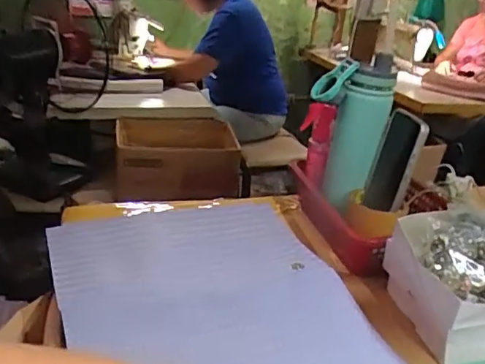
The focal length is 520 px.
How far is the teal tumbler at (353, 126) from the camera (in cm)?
76.5
